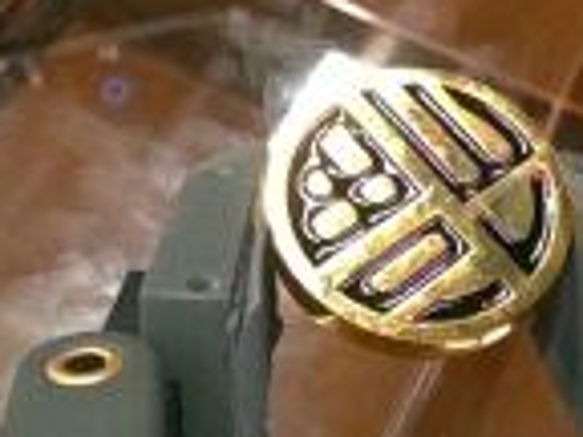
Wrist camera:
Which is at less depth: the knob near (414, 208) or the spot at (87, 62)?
The knob near (414, 208) is closest.
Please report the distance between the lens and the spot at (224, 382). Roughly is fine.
8 centimeters.
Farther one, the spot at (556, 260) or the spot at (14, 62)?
The spot at (14, 62) sits farther back.
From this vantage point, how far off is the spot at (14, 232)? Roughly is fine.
19 centimeters.
